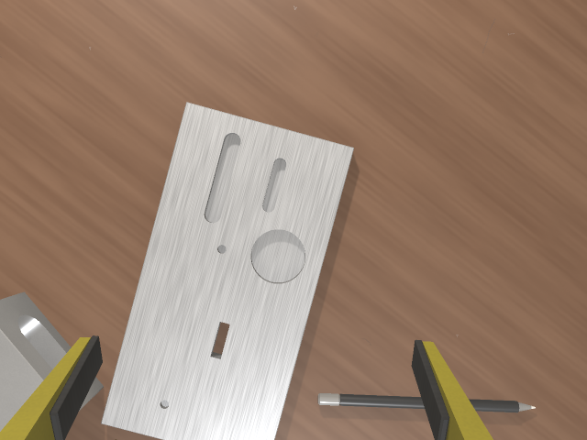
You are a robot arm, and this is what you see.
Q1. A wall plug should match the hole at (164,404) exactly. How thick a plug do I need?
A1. 5mm

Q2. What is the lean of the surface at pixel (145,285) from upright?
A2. 90°

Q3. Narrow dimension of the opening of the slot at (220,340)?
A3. 6mm

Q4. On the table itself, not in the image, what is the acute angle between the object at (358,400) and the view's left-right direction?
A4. 3°

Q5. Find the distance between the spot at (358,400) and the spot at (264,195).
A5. 140mm

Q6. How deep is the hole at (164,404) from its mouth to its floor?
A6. 3mm

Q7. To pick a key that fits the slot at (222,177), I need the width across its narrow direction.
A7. 10mm

